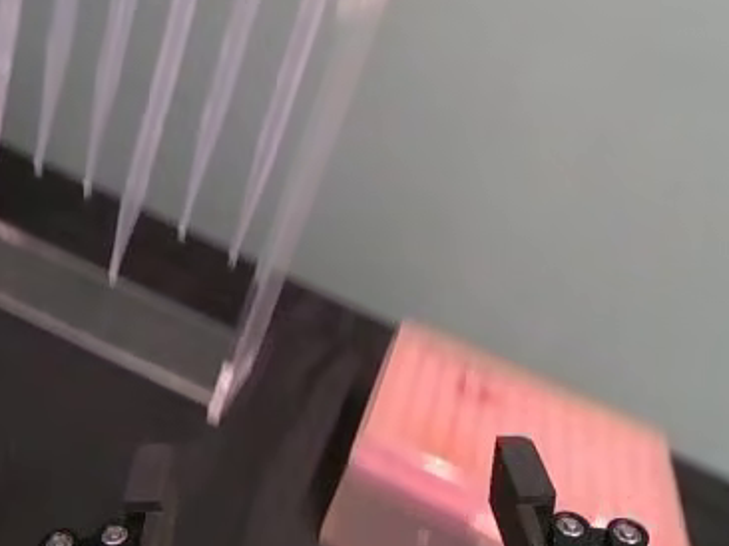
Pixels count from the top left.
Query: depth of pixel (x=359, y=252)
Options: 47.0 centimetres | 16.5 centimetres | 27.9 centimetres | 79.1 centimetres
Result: 79.1 centimetres
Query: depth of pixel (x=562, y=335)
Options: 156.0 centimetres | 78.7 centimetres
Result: 78.7 centimetres
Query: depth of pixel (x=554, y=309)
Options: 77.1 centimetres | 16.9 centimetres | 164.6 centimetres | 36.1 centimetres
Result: 77.1 centimetres
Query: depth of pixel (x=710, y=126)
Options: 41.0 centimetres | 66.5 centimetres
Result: 66.5 centimetres
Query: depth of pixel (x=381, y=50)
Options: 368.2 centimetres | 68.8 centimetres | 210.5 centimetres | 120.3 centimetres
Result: 68.8 centimetres
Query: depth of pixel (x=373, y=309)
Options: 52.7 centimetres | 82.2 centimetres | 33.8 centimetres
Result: 82.2 centimetres
